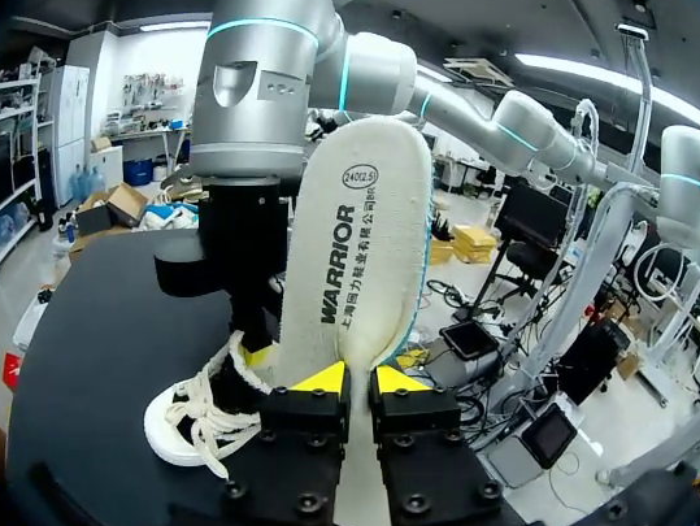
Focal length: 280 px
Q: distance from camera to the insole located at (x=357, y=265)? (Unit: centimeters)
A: 12.3
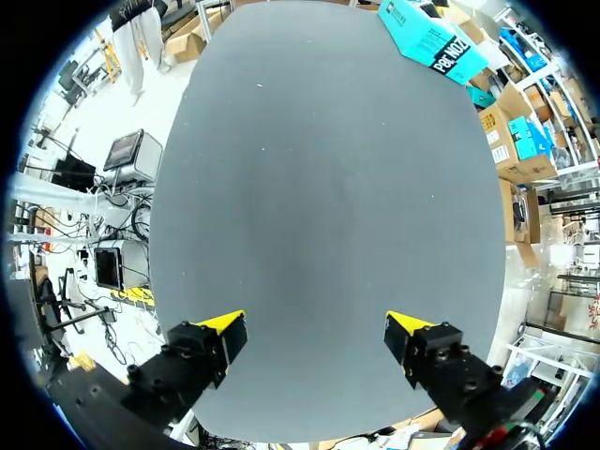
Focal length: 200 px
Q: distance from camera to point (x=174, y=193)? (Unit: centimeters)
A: 21.7
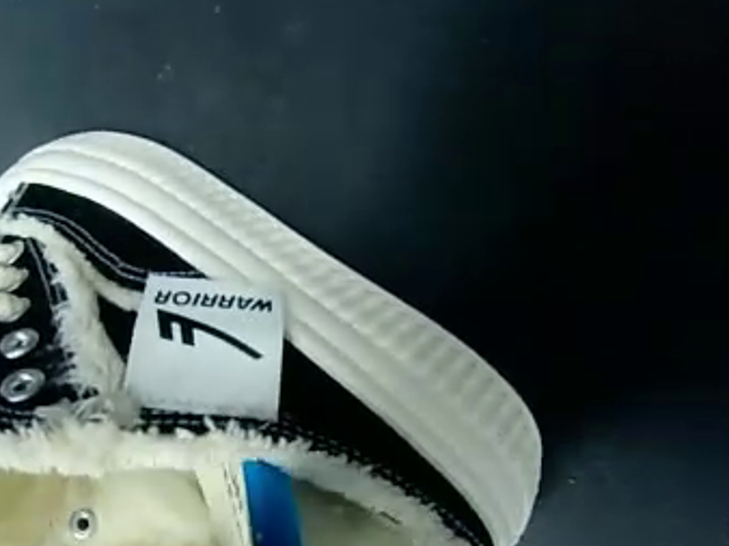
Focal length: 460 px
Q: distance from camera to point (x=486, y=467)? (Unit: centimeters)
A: 9.2
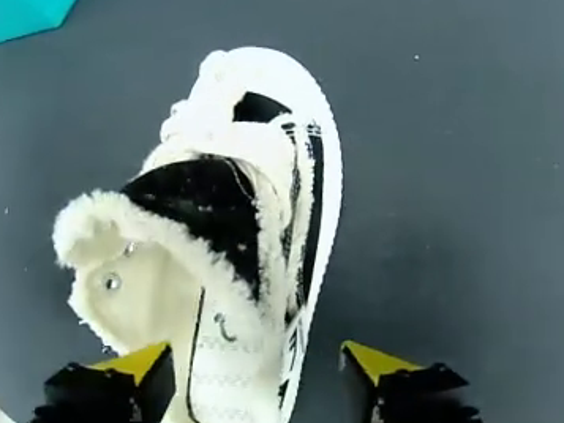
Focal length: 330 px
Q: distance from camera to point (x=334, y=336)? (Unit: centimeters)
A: 19.7
